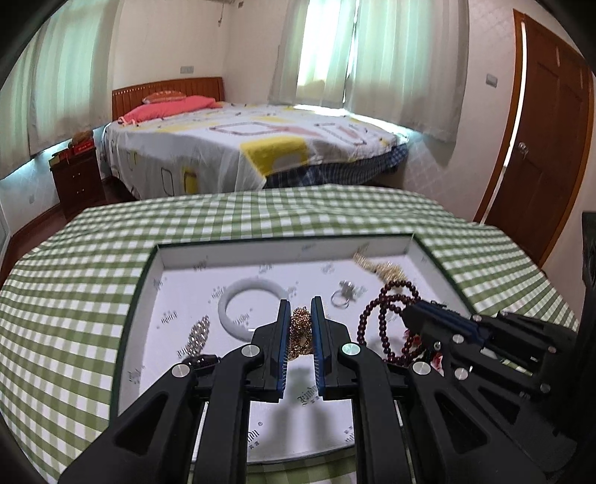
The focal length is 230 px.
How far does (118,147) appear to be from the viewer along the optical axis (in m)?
0.994

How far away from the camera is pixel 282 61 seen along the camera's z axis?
1539mm

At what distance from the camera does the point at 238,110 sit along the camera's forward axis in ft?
4.691

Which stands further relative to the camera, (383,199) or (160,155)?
(160,155)

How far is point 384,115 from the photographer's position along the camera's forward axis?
135.1 cm

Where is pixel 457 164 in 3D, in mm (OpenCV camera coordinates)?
(1124, -610, 1281)

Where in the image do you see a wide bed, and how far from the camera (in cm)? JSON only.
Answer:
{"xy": [257, 148], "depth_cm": 47.7}

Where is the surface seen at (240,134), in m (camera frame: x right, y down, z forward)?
(-0.168, -0.318, 0.560)

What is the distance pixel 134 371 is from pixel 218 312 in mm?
99

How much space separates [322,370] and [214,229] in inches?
11.20

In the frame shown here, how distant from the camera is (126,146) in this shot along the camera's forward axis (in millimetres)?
888

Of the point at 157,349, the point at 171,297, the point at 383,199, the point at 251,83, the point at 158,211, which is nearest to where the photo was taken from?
the point at 157,349

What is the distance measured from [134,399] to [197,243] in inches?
6.85

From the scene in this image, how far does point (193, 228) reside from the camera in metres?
0.311

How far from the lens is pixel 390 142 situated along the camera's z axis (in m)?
1.218

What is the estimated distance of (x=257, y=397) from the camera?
65 millimetres

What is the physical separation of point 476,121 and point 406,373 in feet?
5.832

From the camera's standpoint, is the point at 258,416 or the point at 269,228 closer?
the point at 258,416
